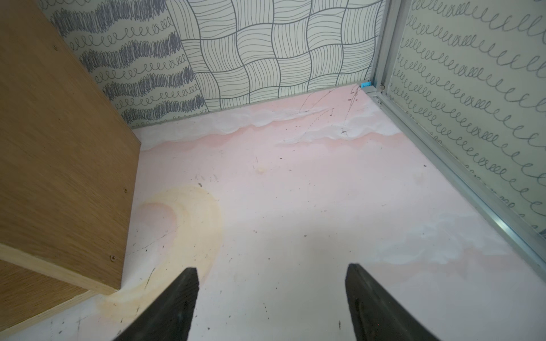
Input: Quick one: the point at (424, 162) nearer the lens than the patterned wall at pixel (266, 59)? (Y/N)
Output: Y
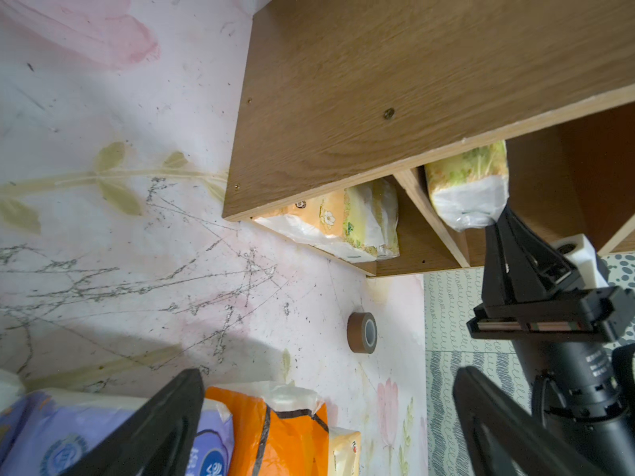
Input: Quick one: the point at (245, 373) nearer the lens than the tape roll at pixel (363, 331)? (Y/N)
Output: Y
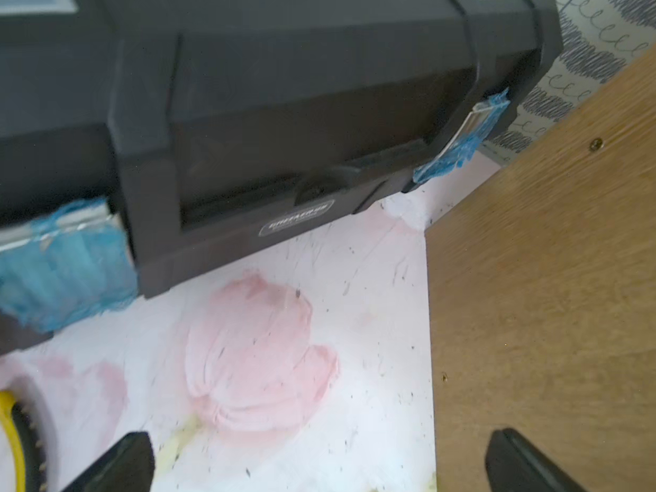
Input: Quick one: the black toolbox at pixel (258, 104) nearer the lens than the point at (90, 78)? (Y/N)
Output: N
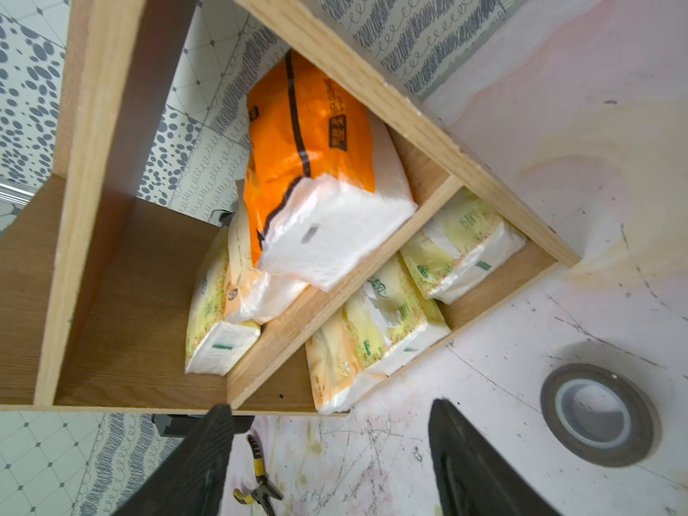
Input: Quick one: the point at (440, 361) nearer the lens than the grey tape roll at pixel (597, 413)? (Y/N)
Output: N
